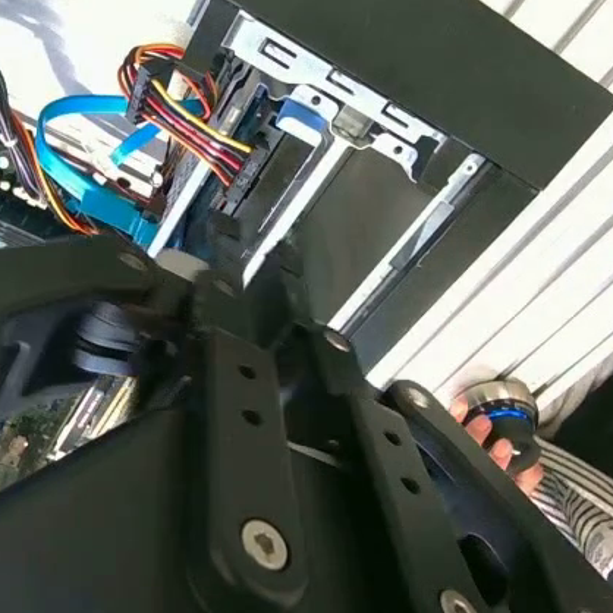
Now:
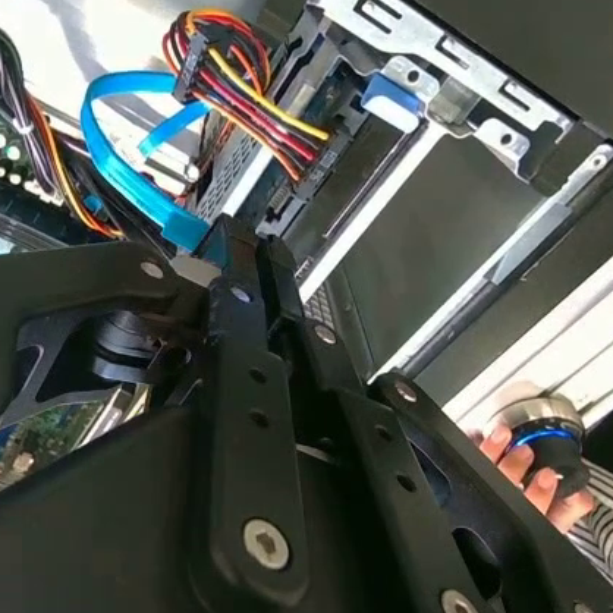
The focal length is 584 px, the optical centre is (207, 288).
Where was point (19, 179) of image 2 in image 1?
[9, 186]
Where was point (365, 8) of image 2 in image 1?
[267, 49]
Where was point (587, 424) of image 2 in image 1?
[540, 406]
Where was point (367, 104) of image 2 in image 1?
[279, 124]
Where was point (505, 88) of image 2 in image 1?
[386, 110]
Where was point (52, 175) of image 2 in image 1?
[35, 182]
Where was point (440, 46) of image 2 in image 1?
[330, 78]
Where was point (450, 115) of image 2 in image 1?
[355, 129]
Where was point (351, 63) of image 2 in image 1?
[268, 89]
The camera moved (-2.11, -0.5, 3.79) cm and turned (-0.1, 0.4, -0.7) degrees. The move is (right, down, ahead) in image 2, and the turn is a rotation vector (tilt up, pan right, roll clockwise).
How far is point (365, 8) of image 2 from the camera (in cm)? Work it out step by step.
In image 1: (267, 49)
Lens distortion: small
Without the rotation = (267, 49) rotated by (0.1, -0.4, 0.7) degrees = (266, 49)
Disparity in x = 266 - 365 = -99 px
Pixels from centre = 266 - 207 = 59 px
Depth = (focal length * move right - pixels from centre * move ahead) / disparity = (584 * (-2.11) - 59 * 3.79) / (-99) = (-1232.24 - 223.61) / (-99) = -1455.85 / (-99) = 14.7 cm
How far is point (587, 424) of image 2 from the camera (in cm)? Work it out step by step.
In image 1: (540, 406)
Lens distortion: small
Without the rotation = (540, 406) rotated by (0.1, -0.4, 0.7) degrees = (533, 408)
Disparity in x = 533 - 587 = -54 px
Pixels from centre = 533 - 207 = 326 px
Depth = (focal length * move right - pixels from centre * move ahead) / disparity = (584 * (-2.11) - 326 * 3.79) / (-54) = (-1232.24 - 1235.54) / (-54) = -2467.78 / (-54) = 45.7 cm
